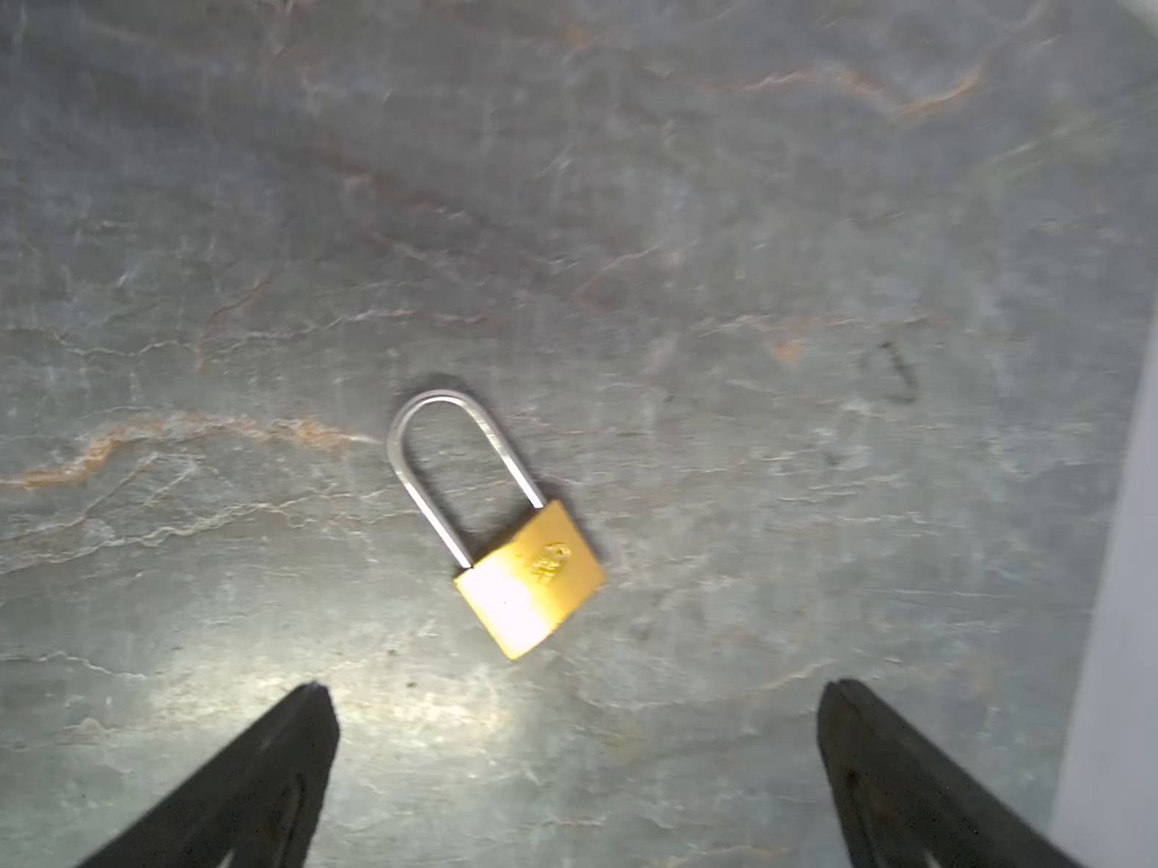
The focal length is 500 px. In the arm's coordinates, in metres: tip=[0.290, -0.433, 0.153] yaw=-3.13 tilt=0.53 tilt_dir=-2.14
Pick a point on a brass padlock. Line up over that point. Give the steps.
Brass padlock: pixel (529, 580)
Going straight down, the gripper lands at: (468, 542)
Gap right in the picture ≈ 0.025 m
Gap up in the picture ≈ -0.014 m
Picture right, in the arm's axes = (cos(yaw), sin(yaw)) = (cos(-3.13), sin(-3.13)) = (-1.000, -0.012)
Picture up, in the arm's axes = (-sin(yaw), cos(yaw)) = (0.012, -1.000)
Move = gap right · picture right + gap up · picture up = 0.025 · (-1.000, -0.012) + (-0.014) · (0.012, -1.000) = (-0.025, 0.014) m
Target = tip + move = (0.290, -0.433) + (-0.025, 0.014) = (0.265, -0.419) m
Distance to move = √((-0.025)² + 0.014²) = 0.029 m
Lined up already (within 0.02 m)? 0.029 ≥ 0.02, so no
